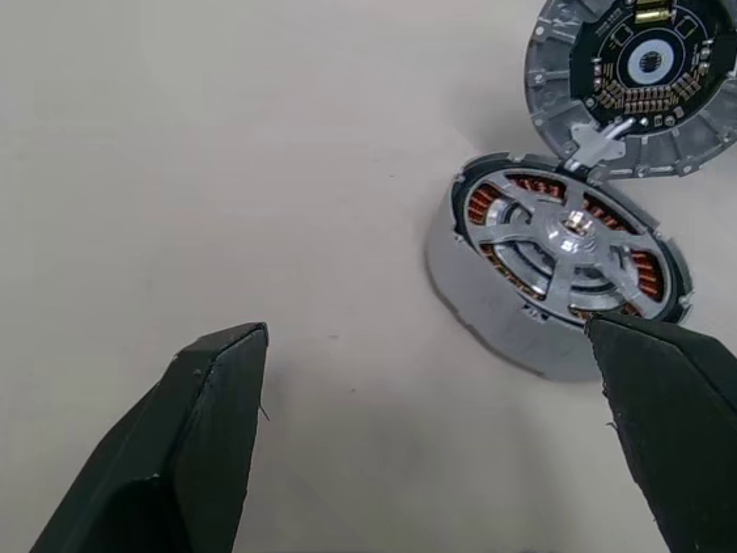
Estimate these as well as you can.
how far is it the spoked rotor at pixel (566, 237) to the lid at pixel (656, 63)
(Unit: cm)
7.3 cm

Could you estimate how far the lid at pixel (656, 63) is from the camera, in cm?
18.9 cm

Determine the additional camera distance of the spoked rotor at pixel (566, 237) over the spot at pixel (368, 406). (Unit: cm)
3.7 cm

